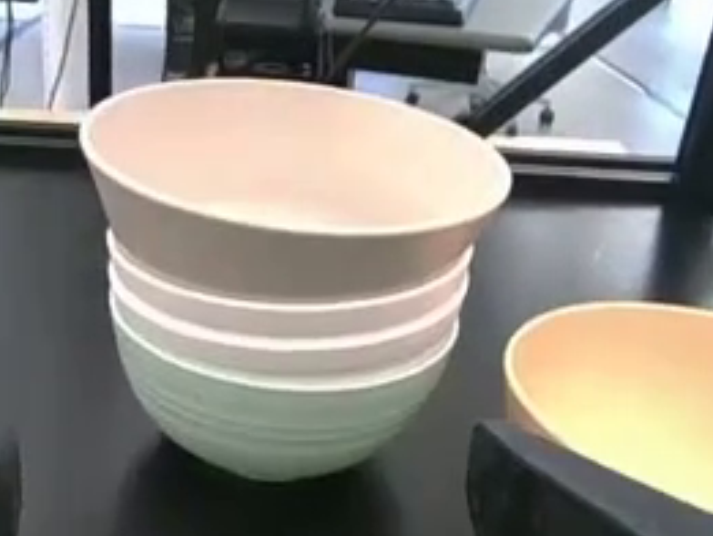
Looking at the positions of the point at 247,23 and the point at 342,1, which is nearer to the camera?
the point at 247,23

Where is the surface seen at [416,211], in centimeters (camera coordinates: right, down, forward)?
(2.4, -2.4, 40.9)

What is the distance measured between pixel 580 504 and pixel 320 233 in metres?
0.209

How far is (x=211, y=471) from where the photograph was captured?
1.281 ft

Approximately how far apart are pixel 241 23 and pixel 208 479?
42.8 cm

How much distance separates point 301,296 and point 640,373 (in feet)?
0.621

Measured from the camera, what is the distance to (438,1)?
1124 mm

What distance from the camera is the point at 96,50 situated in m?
1.753

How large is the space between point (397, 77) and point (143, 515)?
2.957ft

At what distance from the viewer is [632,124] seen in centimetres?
379.7

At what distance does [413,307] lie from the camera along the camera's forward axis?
1.062 feet

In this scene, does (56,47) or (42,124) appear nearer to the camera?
(42,124)

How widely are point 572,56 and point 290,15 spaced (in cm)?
22.9

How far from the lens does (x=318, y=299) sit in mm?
310

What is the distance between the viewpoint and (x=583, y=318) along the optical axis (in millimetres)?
418

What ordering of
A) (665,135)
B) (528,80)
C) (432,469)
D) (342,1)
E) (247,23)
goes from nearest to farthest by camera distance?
(432,469) < (247,23) < (528,80) < (342,1) < (665,135)

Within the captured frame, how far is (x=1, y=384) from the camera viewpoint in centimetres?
42.7

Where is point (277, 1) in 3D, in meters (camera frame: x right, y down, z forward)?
(-0.064, -0.208, 0.702)

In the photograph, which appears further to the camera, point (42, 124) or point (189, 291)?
point (42, 124)

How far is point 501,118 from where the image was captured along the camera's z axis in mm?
776

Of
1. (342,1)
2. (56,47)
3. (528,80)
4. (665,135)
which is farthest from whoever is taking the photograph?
(665,135)

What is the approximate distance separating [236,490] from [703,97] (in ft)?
1.855

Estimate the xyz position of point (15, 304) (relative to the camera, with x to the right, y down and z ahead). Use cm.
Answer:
(-20.4, 2.1, 50.2)
